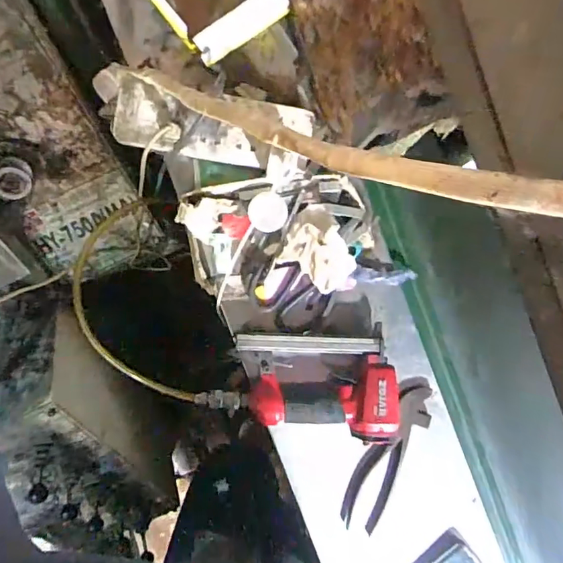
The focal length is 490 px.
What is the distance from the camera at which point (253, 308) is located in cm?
56.9

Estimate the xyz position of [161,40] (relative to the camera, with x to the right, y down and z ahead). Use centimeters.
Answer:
(-13.4, -26.8, 54.7)

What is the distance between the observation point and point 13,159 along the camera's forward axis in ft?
1.845

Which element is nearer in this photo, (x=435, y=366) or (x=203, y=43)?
(x=203, y=43)

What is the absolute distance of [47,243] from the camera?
25.29 inches

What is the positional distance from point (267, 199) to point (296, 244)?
59 mm

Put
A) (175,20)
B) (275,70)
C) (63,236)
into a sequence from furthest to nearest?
1. (63,236)
2. (275,70)
3. (175,20)

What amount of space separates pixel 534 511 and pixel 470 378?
7.41 inches

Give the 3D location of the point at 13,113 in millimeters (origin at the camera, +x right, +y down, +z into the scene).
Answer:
(-294, -184, 539)

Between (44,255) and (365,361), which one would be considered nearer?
(365,361)

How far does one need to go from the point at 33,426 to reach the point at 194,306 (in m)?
0.293

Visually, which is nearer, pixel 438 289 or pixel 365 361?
pixel 365 361

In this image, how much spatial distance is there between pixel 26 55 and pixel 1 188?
0.142 meters

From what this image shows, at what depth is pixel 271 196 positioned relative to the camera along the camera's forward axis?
53.9 cm

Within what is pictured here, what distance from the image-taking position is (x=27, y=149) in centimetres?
56.5

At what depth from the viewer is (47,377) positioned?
57.6 centimetres

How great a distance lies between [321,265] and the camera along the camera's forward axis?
21.36 inches

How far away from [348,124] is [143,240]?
334 millimetres

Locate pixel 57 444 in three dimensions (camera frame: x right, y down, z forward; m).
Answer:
(-0.263, 0.191, 0.576)

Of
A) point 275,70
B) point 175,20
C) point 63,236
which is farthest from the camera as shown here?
point 63,236

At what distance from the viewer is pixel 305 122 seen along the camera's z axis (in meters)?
0.543

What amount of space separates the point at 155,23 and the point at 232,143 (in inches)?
6.33

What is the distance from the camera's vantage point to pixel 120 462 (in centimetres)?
65.2
